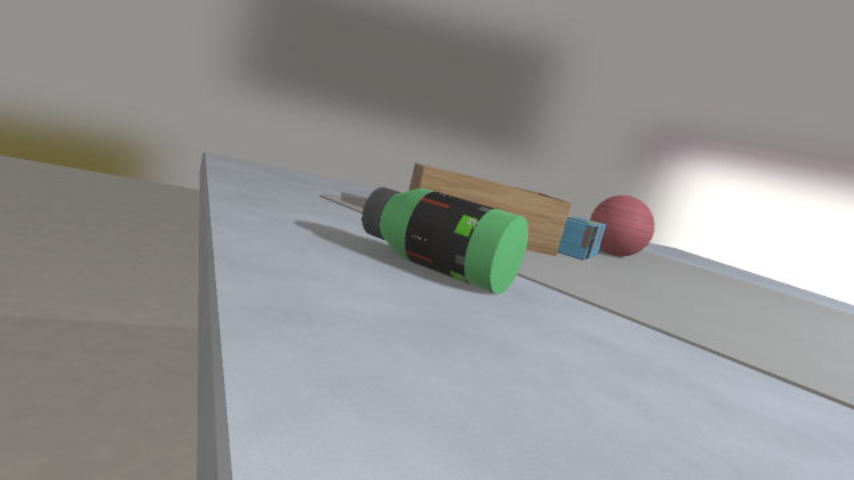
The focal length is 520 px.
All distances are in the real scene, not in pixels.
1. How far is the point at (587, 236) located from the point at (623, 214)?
around 9.3 cm
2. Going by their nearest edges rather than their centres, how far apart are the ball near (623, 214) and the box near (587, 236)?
around 0.8 cm
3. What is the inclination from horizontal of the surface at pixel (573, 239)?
around 90°
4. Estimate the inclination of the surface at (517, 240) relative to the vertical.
around 0°
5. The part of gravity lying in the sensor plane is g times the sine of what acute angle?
around 81°
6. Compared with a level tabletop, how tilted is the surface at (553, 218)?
around 90°
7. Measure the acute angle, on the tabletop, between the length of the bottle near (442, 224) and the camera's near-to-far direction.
around 60°
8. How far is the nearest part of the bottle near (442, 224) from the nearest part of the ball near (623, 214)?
around 28.5 cm
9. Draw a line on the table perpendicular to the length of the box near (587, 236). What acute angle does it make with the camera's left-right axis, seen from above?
around 26°
